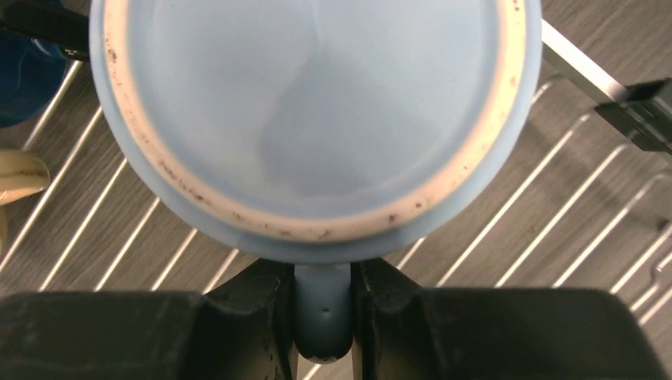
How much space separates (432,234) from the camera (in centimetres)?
21.7

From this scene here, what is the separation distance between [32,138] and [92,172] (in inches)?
1.60

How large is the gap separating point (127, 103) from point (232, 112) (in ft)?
0.078

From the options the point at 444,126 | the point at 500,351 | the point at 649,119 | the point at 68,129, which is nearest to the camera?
the point at 500,351

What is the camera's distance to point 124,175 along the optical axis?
0.213 m

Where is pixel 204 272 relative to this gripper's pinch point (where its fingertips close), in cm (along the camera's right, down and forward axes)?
(-8.0, 3.3, 7.2)

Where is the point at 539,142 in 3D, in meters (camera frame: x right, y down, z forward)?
(0.127, -0.032, 0.208)

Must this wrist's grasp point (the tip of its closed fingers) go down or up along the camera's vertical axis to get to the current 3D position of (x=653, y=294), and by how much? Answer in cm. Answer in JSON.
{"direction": "down", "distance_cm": 4.7}

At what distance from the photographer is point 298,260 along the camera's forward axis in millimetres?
83

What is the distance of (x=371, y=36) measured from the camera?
8.1 cm

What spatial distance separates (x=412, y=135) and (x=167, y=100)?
0.058m

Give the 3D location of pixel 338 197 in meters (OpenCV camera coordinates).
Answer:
(0.002, 0.001, 0.080)

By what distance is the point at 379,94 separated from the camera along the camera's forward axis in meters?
0.080

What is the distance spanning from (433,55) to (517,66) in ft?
0.066

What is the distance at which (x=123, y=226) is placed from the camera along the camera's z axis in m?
0.218

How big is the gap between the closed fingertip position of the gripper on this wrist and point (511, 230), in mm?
135

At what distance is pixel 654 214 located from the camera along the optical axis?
0.214 m

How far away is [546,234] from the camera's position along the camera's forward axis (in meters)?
0.216

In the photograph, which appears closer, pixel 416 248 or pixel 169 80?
pixel 169 80

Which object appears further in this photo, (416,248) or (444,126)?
(416,248)

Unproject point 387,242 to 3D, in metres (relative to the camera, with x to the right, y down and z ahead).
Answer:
(0.013, 0.012, 0.082)

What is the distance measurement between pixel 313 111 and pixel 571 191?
0.669 feet

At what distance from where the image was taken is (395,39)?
0.264 ft

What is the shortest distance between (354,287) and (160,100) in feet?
0.232

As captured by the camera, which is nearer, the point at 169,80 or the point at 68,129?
the point at 169,80

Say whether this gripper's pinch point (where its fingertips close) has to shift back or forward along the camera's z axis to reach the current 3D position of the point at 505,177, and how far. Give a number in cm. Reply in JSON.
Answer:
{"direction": "forward", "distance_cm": 6.2}

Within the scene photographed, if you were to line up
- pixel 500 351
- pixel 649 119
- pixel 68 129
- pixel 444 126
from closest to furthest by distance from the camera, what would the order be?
1. pixel 500 351
2. pixel 444 126
3. pixel 649 119
4. pixel 68 129
